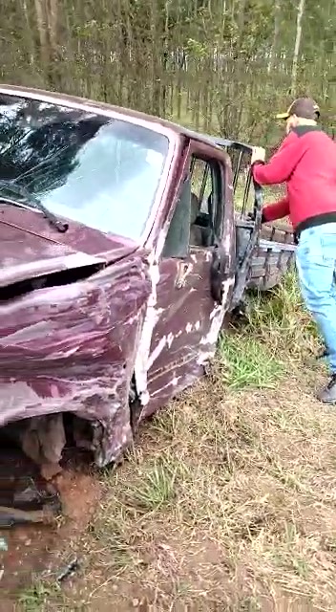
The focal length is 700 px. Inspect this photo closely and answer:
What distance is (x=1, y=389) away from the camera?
7.88 feet

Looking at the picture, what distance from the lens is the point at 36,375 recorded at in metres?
2.48

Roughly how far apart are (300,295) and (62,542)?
9.77 ft

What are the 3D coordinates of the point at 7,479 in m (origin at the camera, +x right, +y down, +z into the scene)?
(-0.74, 0.79, 3.21)

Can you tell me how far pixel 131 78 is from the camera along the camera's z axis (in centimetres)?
1006

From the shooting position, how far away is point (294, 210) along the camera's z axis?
4430 mm

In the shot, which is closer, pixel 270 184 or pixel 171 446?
pixel 171 446

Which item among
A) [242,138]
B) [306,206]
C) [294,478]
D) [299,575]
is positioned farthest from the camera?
[242,138]

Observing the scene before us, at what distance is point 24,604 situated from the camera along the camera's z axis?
8.74 ft

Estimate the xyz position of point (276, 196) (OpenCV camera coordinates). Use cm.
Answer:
(155, -156, 1002)

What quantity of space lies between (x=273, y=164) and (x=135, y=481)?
2.19 metres

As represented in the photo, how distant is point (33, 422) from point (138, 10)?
8.21 meters

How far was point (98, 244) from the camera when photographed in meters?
2.93

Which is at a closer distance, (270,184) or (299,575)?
(299,575)

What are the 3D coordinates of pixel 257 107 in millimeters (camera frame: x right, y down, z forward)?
(1351, -2999, 10594)

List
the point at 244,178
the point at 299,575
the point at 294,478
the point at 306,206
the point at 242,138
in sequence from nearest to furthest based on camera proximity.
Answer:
the point at 299,575, the point at 294,478, the point at 306,206, the point at 244,178, the point at 242,138

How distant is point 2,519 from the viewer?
118 inches

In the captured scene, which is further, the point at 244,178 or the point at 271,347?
the point at 244,178

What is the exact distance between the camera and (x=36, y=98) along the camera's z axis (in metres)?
3.79

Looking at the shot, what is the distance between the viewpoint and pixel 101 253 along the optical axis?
112 inches

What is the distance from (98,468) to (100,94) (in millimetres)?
7756

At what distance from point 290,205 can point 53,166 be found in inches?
68.0

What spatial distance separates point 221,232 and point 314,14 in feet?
28.6
